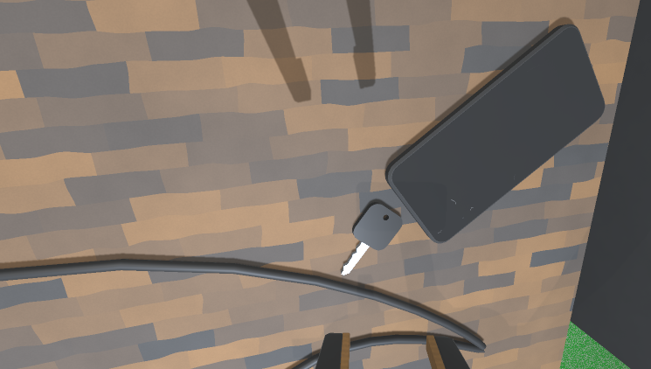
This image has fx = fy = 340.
Prompt: what is distance of the key near (372, 232) to the camera
I need it in centimeters.
Response: 21.6 centimetres

Prompt: What's the z-distance of the phone near (499, 135) from the camera (centimeters)?
Response: 20.7 centimetres

Prompt: Measured from the camera, is the spot at pixel (544, 184) farther than the spot at pixel (90, 259)? Write 1 for yes and 0 for no.
Response: 1

Prompt: From the camera, how far is the spot at pixel (520, 165) (centimeters)?
Response: 21.7 centimetres

Prompt: What's the depth of the spot at pixel (121, 335) in this frame (centimeters)?
Response: 20.9 centimetres

Prompt: I'd like to know which is nearer the camera: the spot at pixel (428, 333) or the spot at pixel (67, 145).
Response: the spot at pixel (67, 145)

